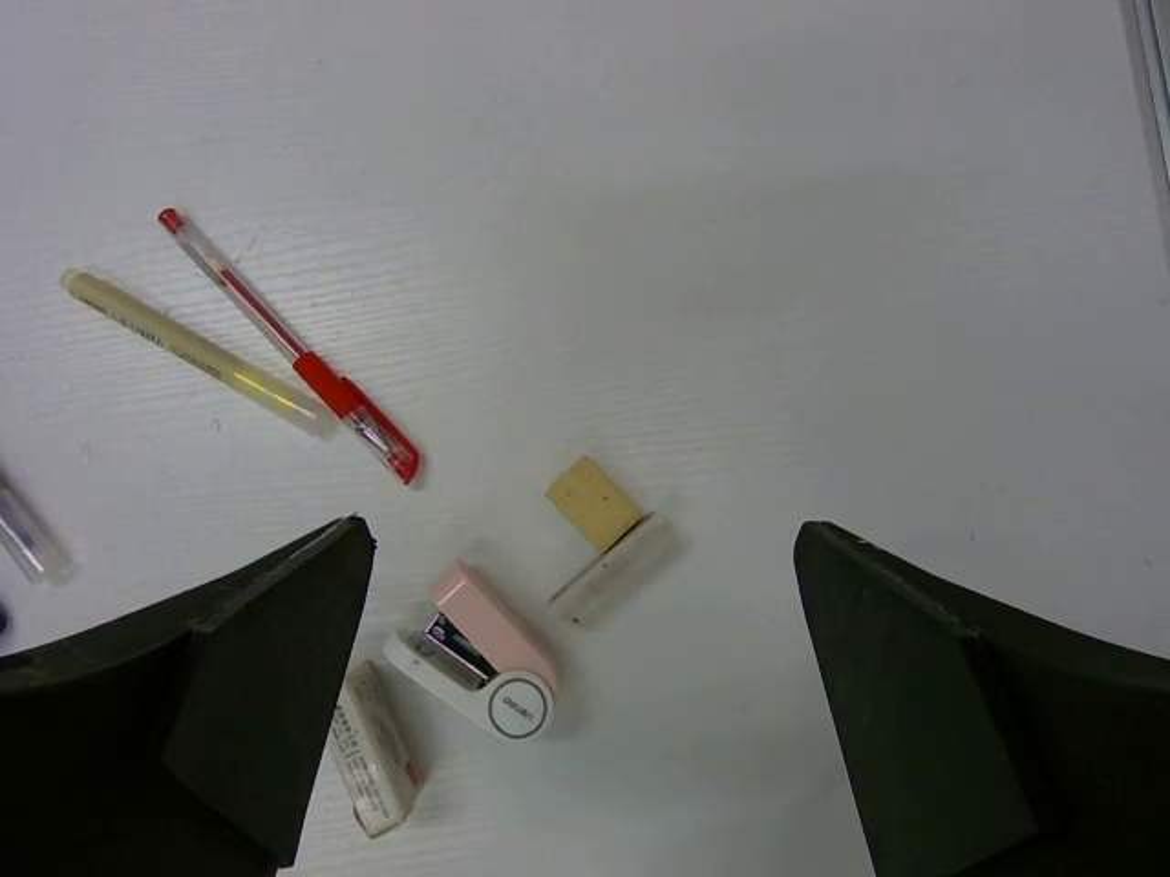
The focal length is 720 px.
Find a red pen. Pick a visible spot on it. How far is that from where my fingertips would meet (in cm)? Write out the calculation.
Where the fingertips would meet: at (579, 536), depth ≈ 14.9 cm
Red pen: at (339, 391), depth ≈ 27.9 cm
Forward = object depth − fingertip depth = 27.9 − 14.9 = 13.0 cm
Right of the fingertips ≈ -9.3 cm
Down from the fingertips ≈ -3.8 cm
Distance = √(forward² + right² + down²) = √(13.0² + (-9.3)² + (-3.8)²) = 16.4 cm
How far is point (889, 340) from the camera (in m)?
0.29
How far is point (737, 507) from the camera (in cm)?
28.4
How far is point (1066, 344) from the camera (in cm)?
29.1
